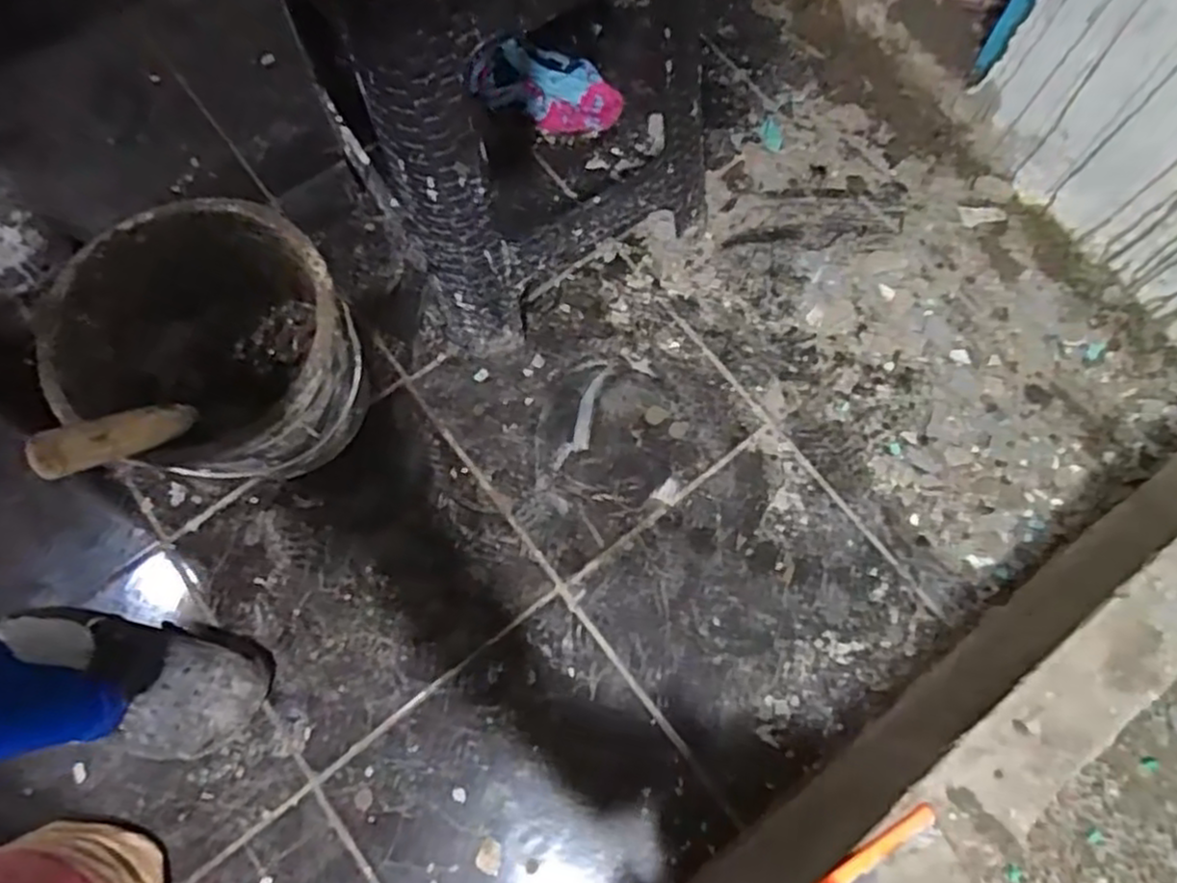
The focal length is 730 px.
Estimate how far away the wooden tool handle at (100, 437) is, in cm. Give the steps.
Edge pixels: (27, 462), (197, 417)
True size ≈ 14.1 cm
Size in the image = √((197 − 27)² + (462 − 417)²) = 176 px
Depth = focal length × true size ÷ size in the image = 730 × 14.1 ÷ 176 = 58.5 cm
